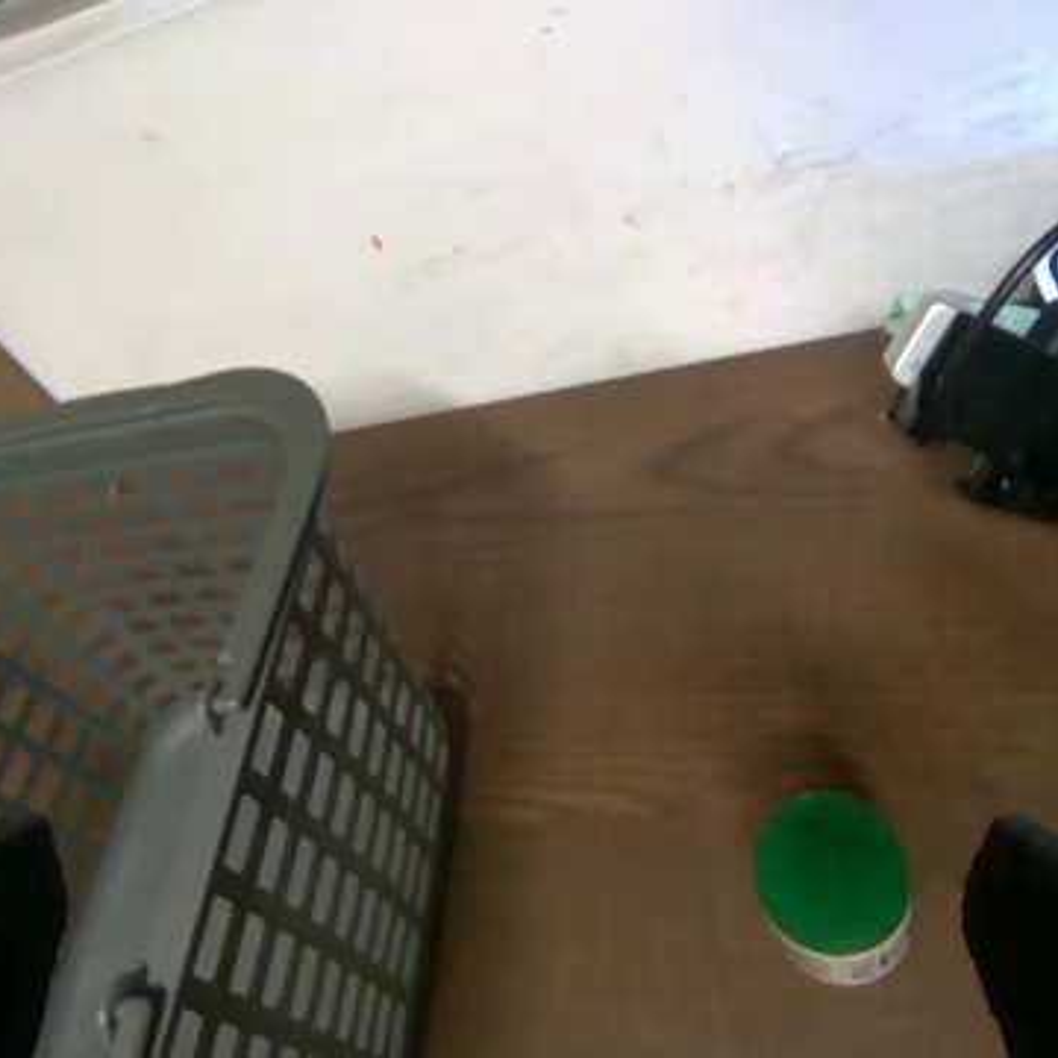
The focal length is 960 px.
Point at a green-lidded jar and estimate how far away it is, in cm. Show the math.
Position in the image: (830, 877)
Endpoints: (756, 889), (909, 889)
Apparent size = 909 − 756 = 153 px
True size ≈ 6.4 cm
Distance = focal length × true size ÷ apparent size = 960 × 6.4 ÷ 153 = 40.2 cm
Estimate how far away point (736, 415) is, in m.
0.683
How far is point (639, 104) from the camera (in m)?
0.574
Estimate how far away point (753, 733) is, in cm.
54.3
